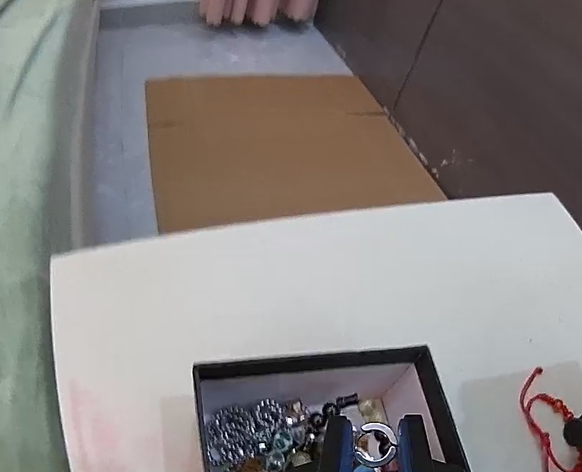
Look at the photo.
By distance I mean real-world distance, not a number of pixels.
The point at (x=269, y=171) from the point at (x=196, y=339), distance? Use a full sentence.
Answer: The straight-line distance between the point at (x=269, y=171) and the point at (x=196, y=339) is 827 millimetres.
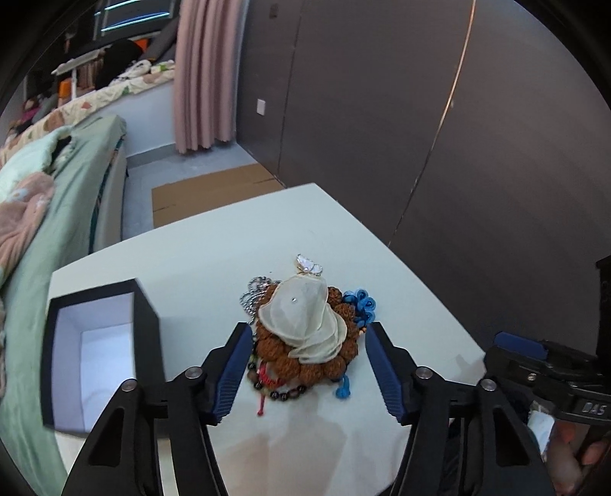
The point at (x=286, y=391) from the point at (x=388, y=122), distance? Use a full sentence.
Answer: The straight-line distance between the point at (x=286, y=391) and the point at (x=388, y=122) is 697 millimetres.
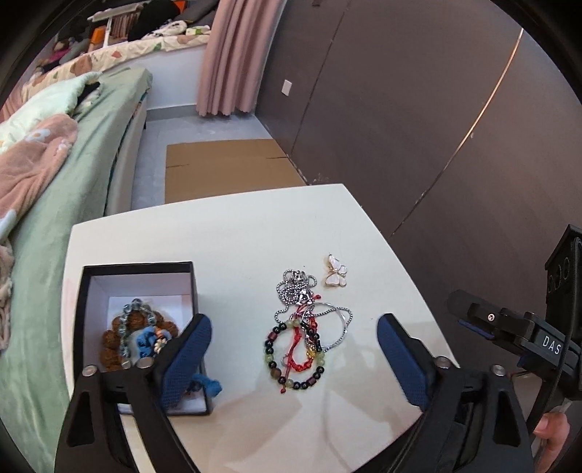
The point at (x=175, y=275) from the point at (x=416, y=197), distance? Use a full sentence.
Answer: The straight-line distance between the point at (x=175, y=275) and the point at (x=416, y=197) is 673 millimetres.
